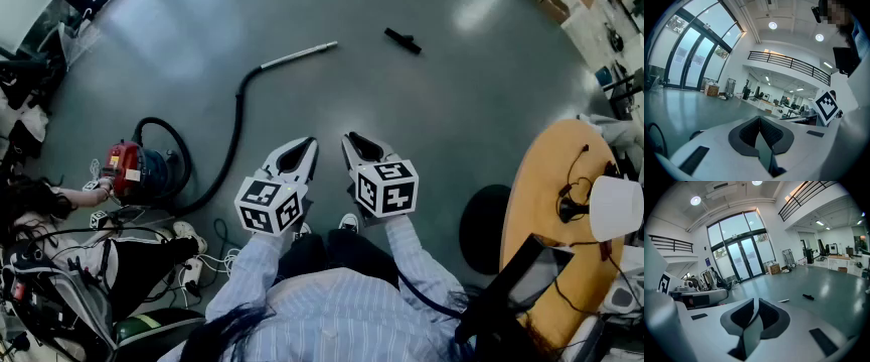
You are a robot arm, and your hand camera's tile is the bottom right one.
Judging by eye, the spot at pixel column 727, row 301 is 1.70 meters from the camera.
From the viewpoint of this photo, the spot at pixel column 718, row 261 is 2.73 meters away.
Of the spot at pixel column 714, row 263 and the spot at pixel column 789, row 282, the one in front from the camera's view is the spot at pixel column 789, row 282.
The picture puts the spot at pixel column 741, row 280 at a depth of 3.10 meters.
